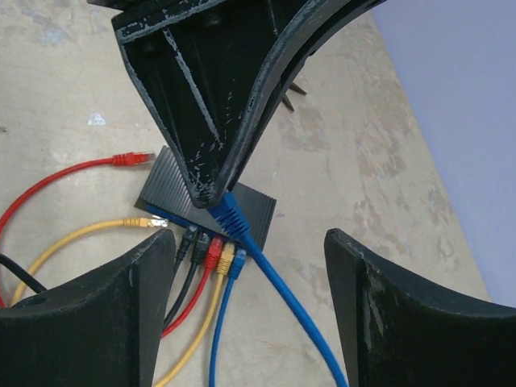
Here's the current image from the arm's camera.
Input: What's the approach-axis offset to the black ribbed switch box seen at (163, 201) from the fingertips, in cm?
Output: 15.3 centimetres
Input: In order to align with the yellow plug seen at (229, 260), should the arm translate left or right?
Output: left
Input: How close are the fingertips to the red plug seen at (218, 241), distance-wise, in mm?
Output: 222 millimetres
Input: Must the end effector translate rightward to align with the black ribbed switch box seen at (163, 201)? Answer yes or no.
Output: no
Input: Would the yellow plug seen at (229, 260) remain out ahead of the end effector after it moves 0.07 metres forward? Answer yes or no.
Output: yes
